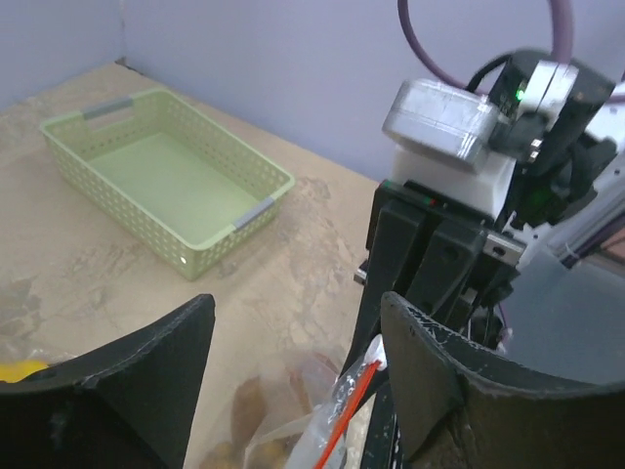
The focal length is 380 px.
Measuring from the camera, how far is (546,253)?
0.78 metres

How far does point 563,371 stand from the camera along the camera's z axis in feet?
1.91

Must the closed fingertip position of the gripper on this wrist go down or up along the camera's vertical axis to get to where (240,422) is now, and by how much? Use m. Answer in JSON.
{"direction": "down", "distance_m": 0.174}

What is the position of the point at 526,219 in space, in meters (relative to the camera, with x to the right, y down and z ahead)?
(0.161, -0.014, 0.289)

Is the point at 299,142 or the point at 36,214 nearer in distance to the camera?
the point at 36,214

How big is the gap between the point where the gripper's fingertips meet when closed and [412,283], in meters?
0.07

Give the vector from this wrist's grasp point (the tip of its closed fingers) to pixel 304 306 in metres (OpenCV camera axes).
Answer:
(-0.010, 0.070, 0.382)

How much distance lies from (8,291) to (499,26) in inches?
29.91

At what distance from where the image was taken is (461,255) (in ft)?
0.58

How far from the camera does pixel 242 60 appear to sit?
2.451 feet

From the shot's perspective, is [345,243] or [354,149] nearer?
[345,243]

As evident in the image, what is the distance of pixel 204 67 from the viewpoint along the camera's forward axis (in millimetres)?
782

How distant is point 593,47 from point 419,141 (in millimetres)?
613

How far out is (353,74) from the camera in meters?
0.70

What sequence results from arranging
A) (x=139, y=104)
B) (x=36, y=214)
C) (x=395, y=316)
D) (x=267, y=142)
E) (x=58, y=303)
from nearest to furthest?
(x=395, y=316) → (x=58, y=303) → (x=36, y=214) → (x=139, y=104) → (x=267, y=142)

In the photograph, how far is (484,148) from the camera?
15.2 cm

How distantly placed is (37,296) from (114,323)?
0.302 feet

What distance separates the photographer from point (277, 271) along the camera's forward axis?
55.7 centimetres

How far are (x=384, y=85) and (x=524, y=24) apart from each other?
0.23 meters

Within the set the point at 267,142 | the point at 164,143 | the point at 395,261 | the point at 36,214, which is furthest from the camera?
the point at 267,142

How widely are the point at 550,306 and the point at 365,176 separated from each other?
0.43 meters

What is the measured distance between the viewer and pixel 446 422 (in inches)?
3.12

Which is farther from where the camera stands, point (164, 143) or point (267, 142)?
point (267, 142)

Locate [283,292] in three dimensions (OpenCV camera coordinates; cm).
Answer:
(-4.7, 7.7, 53.5)

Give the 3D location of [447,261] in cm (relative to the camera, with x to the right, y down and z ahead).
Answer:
(6.3, 1.1, 18.2)

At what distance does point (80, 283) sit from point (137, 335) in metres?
0.43

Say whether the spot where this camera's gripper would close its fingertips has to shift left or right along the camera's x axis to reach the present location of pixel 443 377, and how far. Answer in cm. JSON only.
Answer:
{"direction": "right", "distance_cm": 3.5}
